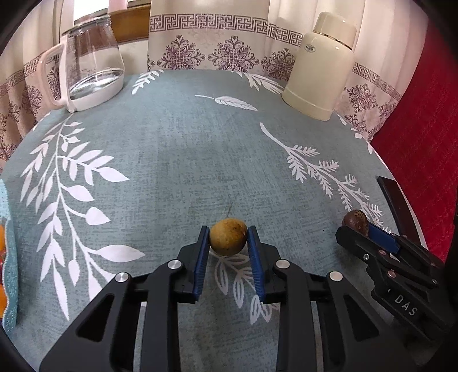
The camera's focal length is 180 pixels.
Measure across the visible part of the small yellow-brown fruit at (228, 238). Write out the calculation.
Actual size ≈ 2.7 cm
Edges: (228, 217), (228, 257)
Size in pixels = 257 − 217 = 40 px
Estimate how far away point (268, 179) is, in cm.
18.4
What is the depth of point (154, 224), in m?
0.135
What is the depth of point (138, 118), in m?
0.220
